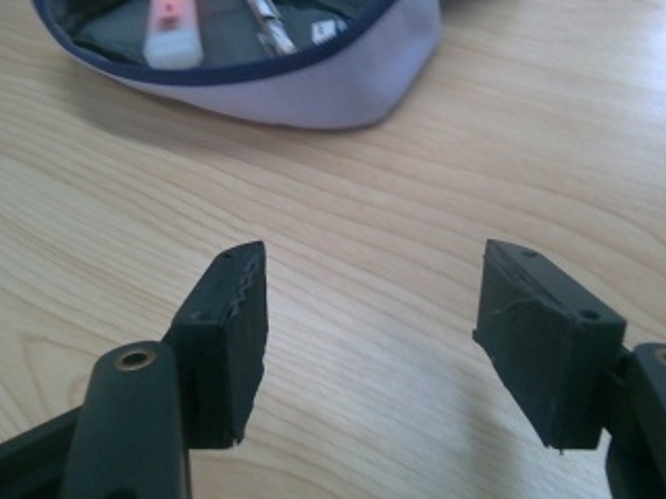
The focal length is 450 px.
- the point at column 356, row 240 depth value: 6.2in
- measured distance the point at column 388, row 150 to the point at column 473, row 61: 2.9in
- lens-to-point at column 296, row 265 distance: 6.0in
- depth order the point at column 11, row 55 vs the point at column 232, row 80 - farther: the point at column 11, row 55
